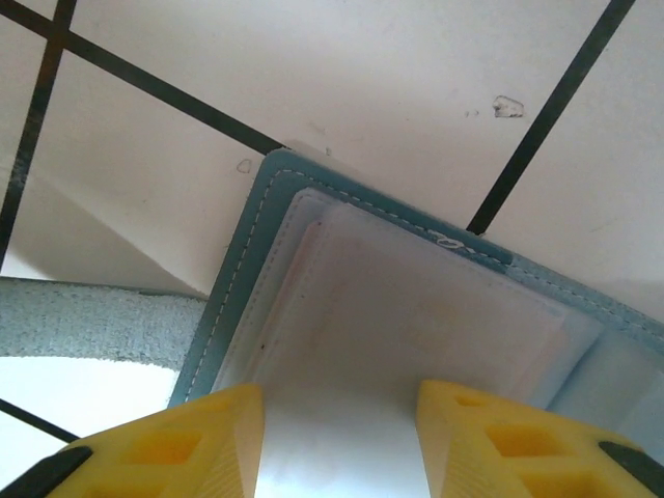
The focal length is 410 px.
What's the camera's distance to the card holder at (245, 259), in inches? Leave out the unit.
3.8
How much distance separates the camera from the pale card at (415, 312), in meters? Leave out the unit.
0.091
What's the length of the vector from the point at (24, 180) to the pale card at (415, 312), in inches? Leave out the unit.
3.8
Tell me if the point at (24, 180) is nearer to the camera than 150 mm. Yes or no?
yes
